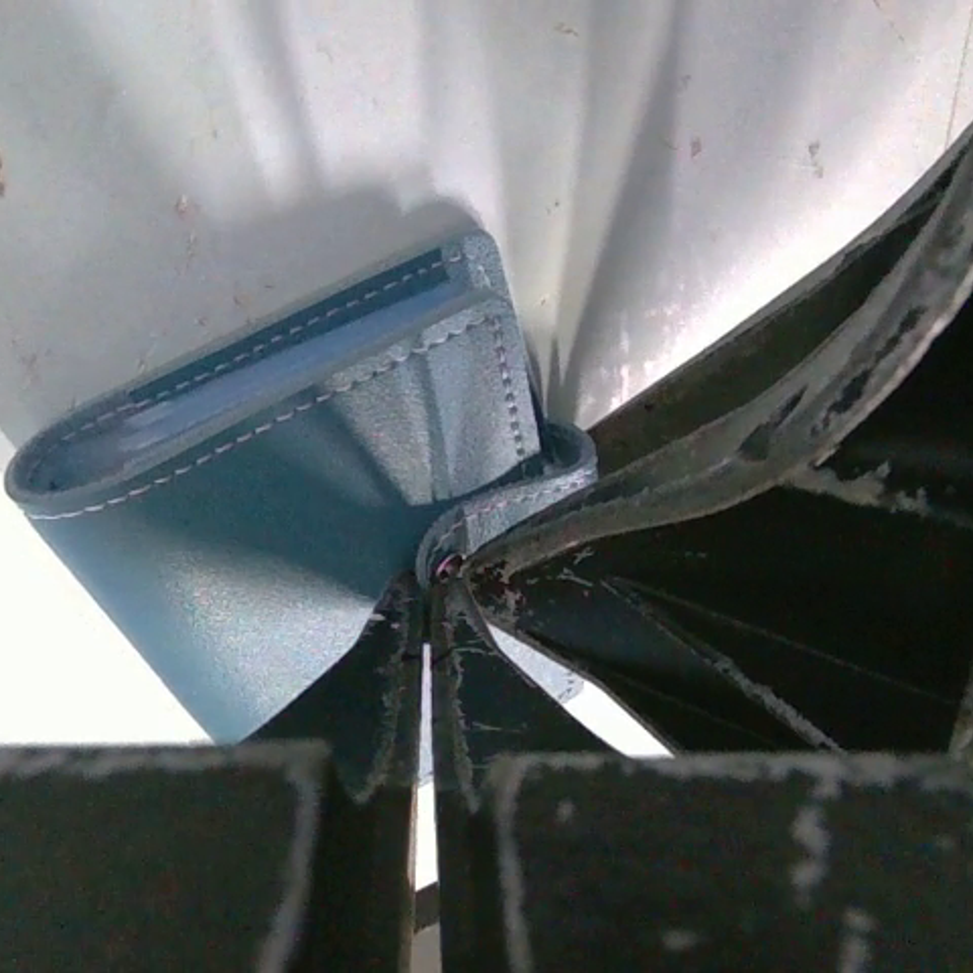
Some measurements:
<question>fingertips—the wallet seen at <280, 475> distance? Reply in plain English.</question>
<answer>Approximately 3.9 cm.</answer>
